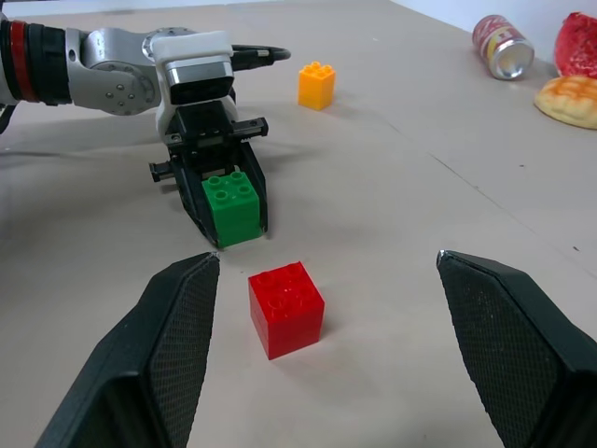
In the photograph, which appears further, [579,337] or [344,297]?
[344,297]

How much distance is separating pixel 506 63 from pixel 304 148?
38.4 centimetres

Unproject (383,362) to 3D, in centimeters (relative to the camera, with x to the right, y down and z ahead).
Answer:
(5.1, 7.8, 20.6)

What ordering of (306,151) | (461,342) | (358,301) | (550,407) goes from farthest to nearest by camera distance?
(306,151) > (358,301) > (461,342) > (550,407)

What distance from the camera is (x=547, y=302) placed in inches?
2.69

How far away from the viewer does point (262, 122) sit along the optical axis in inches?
11.66

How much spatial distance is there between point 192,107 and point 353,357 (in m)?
0.205

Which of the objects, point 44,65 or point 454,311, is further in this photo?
point 44,65

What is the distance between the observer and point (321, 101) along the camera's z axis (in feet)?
1.378

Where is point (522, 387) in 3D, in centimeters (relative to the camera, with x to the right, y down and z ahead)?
(4.2, 3.0, 6.6)

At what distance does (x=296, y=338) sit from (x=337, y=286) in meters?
0.056

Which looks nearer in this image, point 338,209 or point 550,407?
point 550,407

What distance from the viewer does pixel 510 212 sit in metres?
0.311

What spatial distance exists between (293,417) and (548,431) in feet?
0.461

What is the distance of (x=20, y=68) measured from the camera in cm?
26.6

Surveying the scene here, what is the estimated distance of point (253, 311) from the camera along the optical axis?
20.9 cm

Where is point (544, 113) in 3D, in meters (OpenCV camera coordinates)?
(0.320, -0.141, 0.465)

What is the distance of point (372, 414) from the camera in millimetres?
183

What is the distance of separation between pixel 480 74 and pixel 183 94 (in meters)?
0.487

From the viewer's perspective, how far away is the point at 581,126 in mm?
434

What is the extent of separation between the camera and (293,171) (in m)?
0.334

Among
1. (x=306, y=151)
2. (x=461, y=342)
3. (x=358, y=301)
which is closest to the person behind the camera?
(x=461, y=342)

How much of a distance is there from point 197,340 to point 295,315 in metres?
0.111
